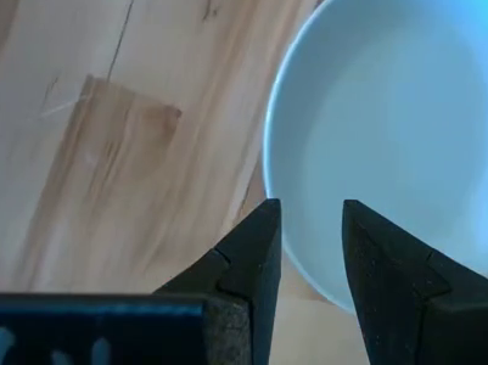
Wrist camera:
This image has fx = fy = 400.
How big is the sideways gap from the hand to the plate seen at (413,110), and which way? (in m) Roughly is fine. Something like 0.07 meters to the right.
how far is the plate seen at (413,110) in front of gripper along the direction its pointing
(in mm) Still 137 millimeters.
